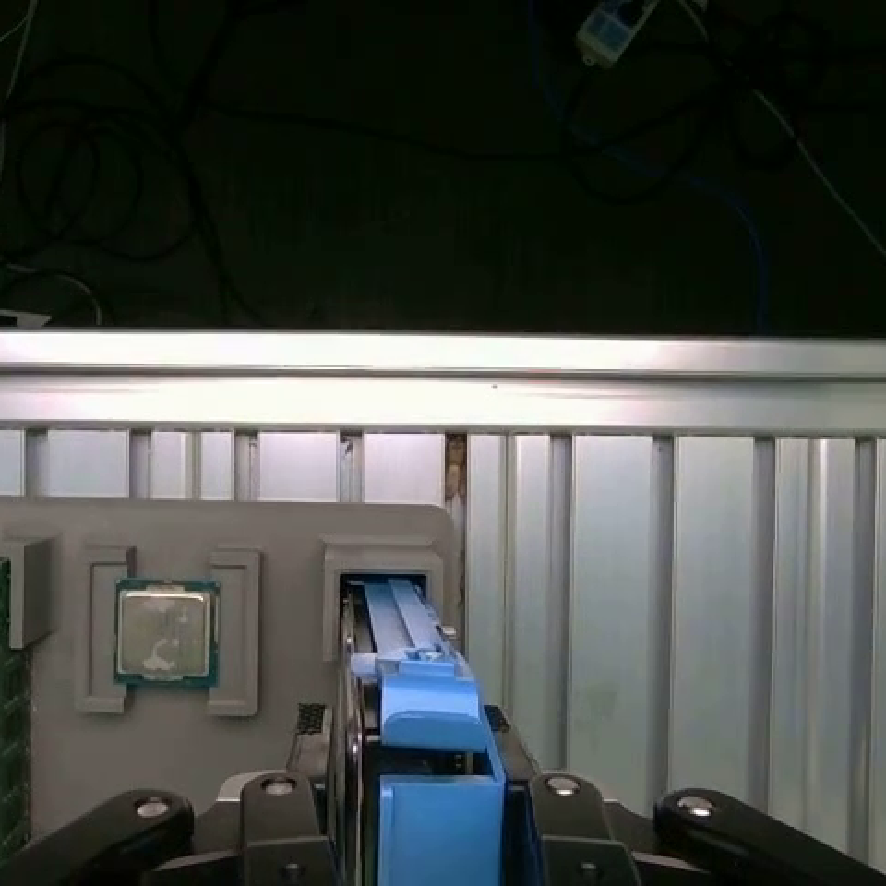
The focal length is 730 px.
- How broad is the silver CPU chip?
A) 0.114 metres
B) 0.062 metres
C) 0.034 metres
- C)
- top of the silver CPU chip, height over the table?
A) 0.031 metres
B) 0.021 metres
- B)
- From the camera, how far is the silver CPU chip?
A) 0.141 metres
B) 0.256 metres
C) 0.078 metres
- B)
